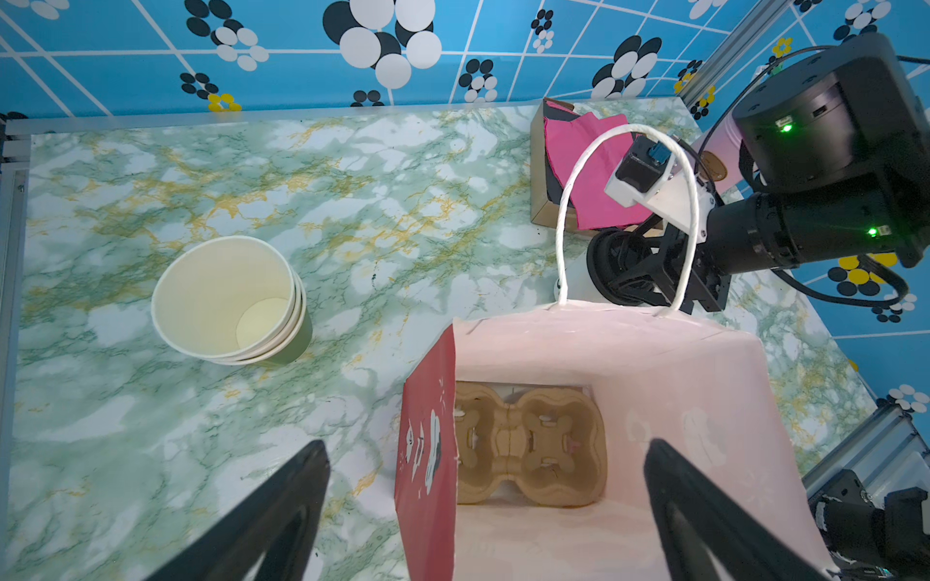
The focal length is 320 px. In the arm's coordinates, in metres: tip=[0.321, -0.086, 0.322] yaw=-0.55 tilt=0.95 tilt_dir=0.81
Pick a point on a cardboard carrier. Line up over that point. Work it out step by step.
Cardboard carrier: at (528, 453)
Going straight down, the gripper lands at: (447, 451)
Offset right in the picture ≈ 0.130 m
Offset up in the picture ≈ -0.011 m
Picture right, in the arm's axes = (cos(yaw), sin(yaw)) = (cos(-0.55), sin(-0.55)) = (0.853, -0.523)
Picture up, in the arm's axes = (-sin(yaw), cos(yaw)) = (0.523, 0.853)
Move = offset right · picture right + offset up · picture up = 0.130 · (0.853, -0.523) + (-0.011) · (0.523, 0.853) = (0.105, -0.077) m
Goal = tip + move = (0.321, -0.086) + (0.105, -0.077) = (0.426, -0.163) m
Length of the move = √(0.105² + (-0.077)²) = 0.130 m
Lined up to begin with (within 0.02 m)? 0.130 ≥ 0.02, so no
